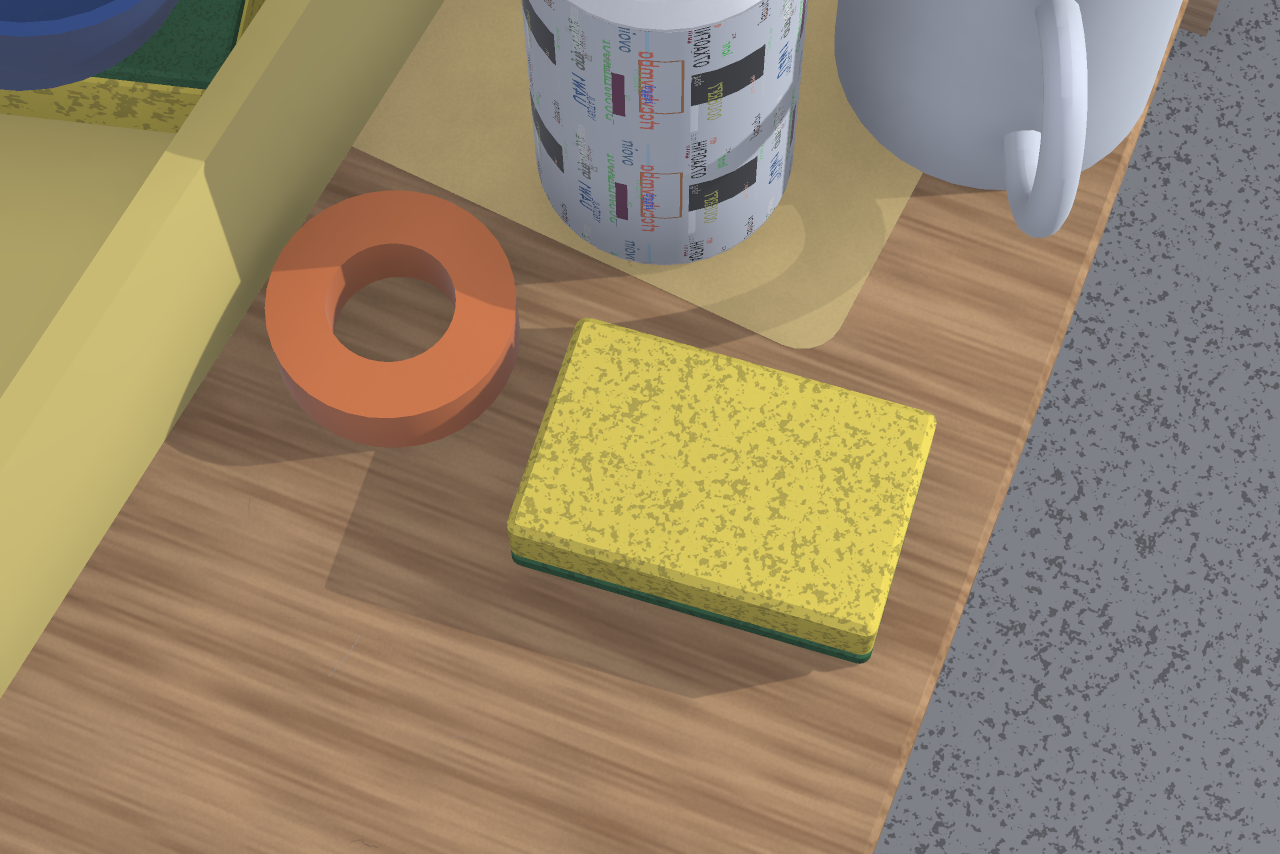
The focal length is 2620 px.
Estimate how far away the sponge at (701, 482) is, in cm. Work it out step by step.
Physical size ~ 9.0 cm
Edge pixels: (537, 435), (903, 540)
Size in pixels = sqrt((903 - 537)**2 + (540 - 435)**2) = 381 px
Depth = focal length * physical size / size in pixels = 2620 * 9.0 / 381 = 61.9 cm
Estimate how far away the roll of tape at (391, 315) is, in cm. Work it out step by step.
Physical size ~ 6.4 cm
Edge pixels: (376, 192), (408, 446)
Size in pixels = sqrt((408 - 376)**2 + (446 - 192)**2) = 256 px
Depth = focal length * physical size / size in pixels = 2620 * 6.4 / 256 = 65.5 cm
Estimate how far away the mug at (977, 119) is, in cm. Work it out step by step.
Physical size ~ 7.1 cm
Edge pixels: (859, 119), (1138, 119)
Size in pixels = 1138 - 859 = 279 px
Depth = focal length * physical size / size in pixels = 2620 * 7.1 / 279 = 66.7 cm
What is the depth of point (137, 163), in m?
0.674
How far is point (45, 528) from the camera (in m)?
0.602
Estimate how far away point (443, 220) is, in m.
0.650
